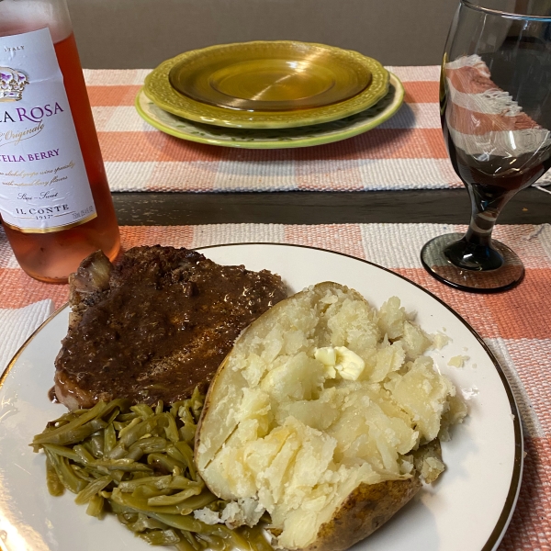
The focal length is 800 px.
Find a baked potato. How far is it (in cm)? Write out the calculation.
Position in the image: (323, 420)
Opposite edges: (237, 524), (408, 315)
Size in pixels = sqrt((408 - 237)^2 + (524 - 315)^2) = 270 px
True size: about 13.9 cm
Depth = focal length * true size / size in pixels = 800 * 13.9 / 270 = 41.2 cm
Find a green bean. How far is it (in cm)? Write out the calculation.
Position in the image: (77, 425)
Opposite edges: (33, 443), (124, 400)
Size in pixels = sqrt((124 - 33)^2 + (443 - 400)^2) = 101 px
True size: about 5.4 cm
Depth = focal length * true size / size in pixels = 800 * 5.4 / 101 = 42.8 cm
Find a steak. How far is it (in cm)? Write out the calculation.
Position in the image: (155, 325)
Opposite edges: (56, 365), (278, 275)
Size in pixels = sqrt((278 - 56)^2 + (365 - 275)^2) = 240 px
True size: about 14.2 cm
Depth = focal length * true size / size in pixels = 800 * 14.2 / 240 = 47.3 cm
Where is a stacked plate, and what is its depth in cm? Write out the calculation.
Position in the image: (268, 94)
Opposite edges: (136, 99), (402, 92)
Size in pixels = sqrt((402 - 136)^2 + (99 - 92)^2) = 266 px
True size: about 23.1 cm
Depth = focal length * true size / size in pixels = 800 * 23.1 / 266 = 69.5 cm
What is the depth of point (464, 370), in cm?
44.8
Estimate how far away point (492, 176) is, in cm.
52.4
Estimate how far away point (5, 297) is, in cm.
54.4
